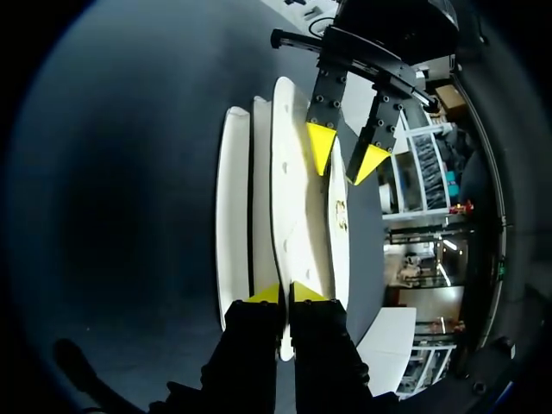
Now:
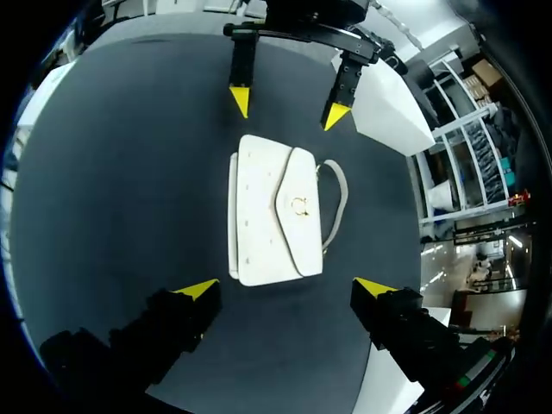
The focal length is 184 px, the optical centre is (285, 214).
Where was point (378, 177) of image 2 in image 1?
hidden
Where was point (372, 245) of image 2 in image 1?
[357, 251]
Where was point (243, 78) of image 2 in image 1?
moved
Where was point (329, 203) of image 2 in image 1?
hidden
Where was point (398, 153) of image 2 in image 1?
hidden
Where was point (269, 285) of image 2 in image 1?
hidden
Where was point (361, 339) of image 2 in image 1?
hidden
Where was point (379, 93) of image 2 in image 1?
hidden
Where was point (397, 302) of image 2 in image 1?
on the gripper
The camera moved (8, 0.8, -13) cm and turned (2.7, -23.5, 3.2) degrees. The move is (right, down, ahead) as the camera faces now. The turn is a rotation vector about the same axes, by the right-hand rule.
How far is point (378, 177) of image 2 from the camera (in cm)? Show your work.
Same point in image 1: hidden, so can't triangulate
Estimated depth: about 45.2 cm
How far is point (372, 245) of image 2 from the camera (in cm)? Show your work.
Same point in image 1: (357, 251)
Lens distortion: too large to triangulate
Estimated depth: about 39.3 cm
